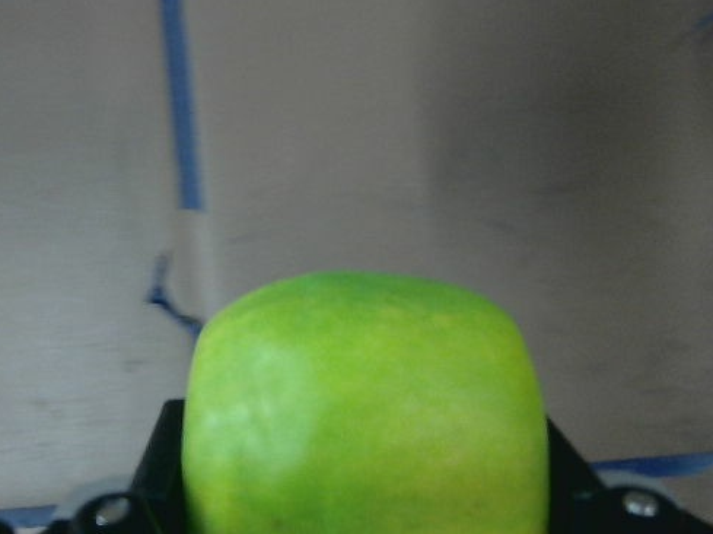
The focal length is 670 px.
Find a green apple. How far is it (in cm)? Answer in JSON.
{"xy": [360, 403], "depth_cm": 12.0}
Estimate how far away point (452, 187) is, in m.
0.283
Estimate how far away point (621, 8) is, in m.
0.271
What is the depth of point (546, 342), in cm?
28.9
